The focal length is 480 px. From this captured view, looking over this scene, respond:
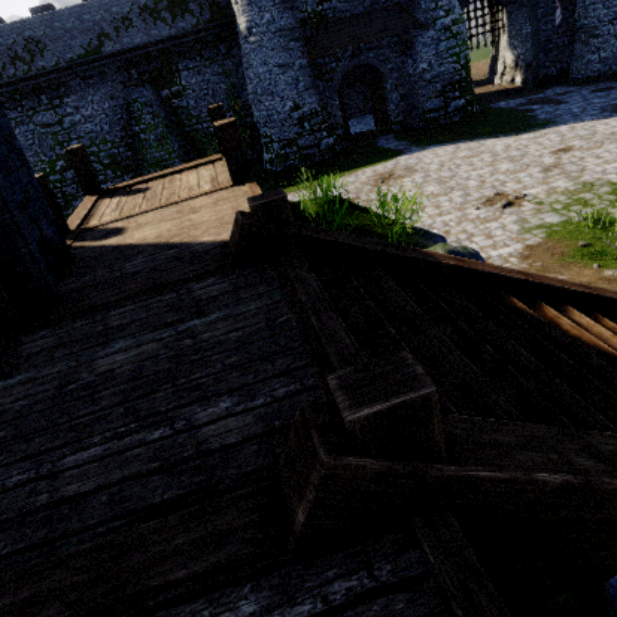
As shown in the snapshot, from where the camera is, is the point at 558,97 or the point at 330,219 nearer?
the point at 330,219

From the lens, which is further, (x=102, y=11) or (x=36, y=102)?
(x=36, y=102)

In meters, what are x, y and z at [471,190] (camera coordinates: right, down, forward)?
(5.27, -3.96, 15.60)

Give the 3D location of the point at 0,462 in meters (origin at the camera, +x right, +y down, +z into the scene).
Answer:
(-1.91, 0.94, 2.97)

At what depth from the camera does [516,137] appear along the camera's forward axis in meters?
19.6

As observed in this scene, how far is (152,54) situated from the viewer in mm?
23538

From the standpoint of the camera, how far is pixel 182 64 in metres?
24.4

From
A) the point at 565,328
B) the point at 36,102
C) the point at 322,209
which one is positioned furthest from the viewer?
the point at 36,102

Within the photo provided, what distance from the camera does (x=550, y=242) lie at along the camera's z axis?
38.5 feet

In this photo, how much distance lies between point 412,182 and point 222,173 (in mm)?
10461

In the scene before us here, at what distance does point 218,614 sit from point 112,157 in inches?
1105

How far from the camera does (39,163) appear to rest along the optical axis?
25052 millimetres

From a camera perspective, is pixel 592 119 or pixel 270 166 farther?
pixel 270 166

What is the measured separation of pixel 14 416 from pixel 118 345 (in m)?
0.87

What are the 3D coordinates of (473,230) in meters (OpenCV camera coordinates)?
(4.44, -2.21, 13.16)

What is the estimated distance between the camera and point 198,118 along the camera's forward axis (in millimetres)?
25947

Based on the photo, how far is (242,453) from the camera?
8.57ft

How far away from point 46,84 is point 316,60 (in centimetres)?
1424

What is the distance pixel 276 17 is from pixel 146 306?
21950mm

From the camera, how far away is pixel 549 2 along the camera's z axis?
27710 mm

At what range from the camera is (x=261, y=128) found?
24.2m

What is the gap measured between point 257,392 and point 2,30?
27684 mm

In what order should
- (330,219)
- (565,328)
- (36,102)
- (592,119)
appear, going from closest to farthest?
(565,328), (330,219), (592,119), (36,102)
